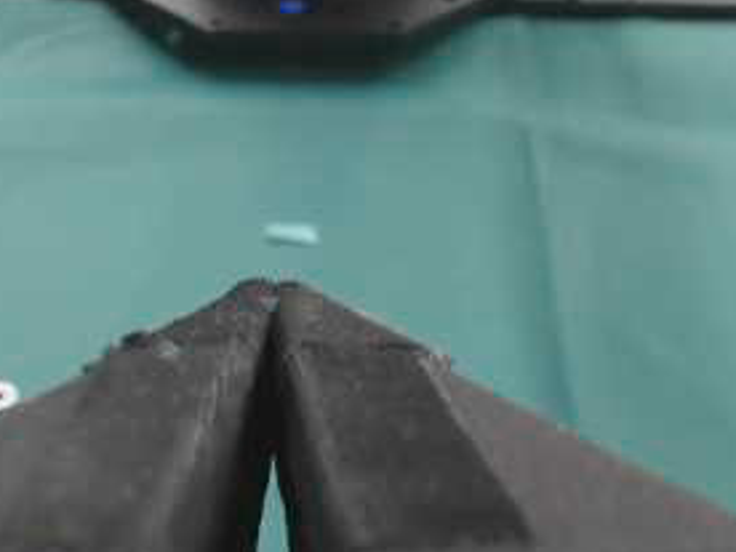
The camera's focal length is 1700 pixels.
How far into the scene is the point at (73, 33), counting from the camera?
It's about 0.706 meters away.

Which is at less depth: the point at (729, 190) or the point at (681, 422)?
The point at (681, 422), I think.

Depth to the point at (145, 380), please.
Close to 0.093 meters.

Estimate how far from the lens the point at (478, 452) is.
The depth is 0.079 meters.

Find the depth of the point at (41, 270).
Roughly 0.581 meters from the viewpoint.

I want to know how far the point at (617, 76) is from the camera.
0.708 meters, roughly.

